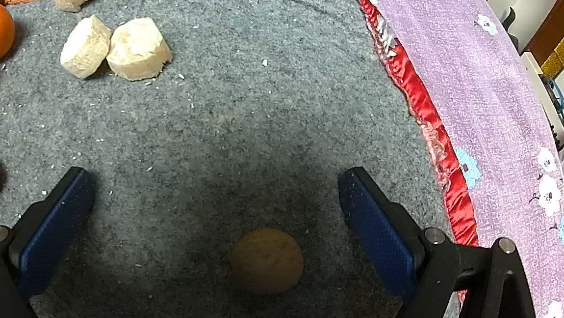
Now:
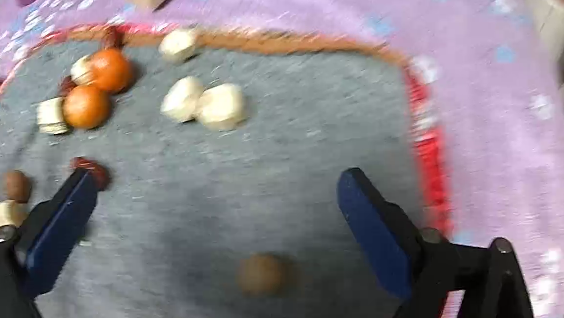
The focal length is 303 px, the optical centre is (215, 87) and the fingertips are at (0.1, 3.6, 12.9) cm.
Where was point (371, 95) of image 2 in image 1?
[320, 16]
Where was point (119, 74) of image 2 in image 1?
[1, 33]
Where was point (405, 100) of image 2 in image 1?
[361, 17]
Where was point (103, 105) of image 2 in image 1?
out of view
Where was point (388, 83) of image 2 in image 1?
[336, 2]
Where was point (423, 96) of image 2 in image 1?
[377, 12]
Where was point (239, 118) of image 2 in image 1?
[165, 56]
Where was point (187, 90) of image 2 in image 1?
[92, 28]
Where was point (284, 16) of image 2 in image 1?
out of view
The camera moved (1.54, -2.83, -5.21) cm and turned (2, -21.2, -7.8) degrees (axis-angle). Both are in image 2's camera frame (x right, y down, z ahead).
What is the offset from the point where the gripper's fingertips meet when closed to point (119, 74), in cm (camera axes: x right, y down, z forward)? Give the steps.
Match in image 1: (1, 33)
Lens distortion: too large to triangulate
Depth by eye ≈ 22.5 cm
Right of the camera ≈ -7.4 cm
Down from the camera ≈ -1.0 cm
Offset = (right, down, depth) − fingertips = (-7.4, -1.0, 22.5) − (0.1, 3.6, 12.9) = (-7.5, -4.6, 9.6) cm
Between the fingers? no
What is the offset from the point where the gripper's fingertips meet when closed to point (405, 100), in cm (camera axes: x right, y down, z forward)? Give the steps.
Match in image 1: (361, 17)
Lens distortion: too large to triangulate
Depth by eye ≈ 16.9 cm
Right of the camera ≈ 12.4 cm
Down from the camera ≈ 0.8 cm
Offset = (right, down, depth) − fingertips = (12.4, 0.8, 16.9) − (0.1, 3.6, 12.9) = (12.3, -2.8, 4.0) cm
Between the fingers? no
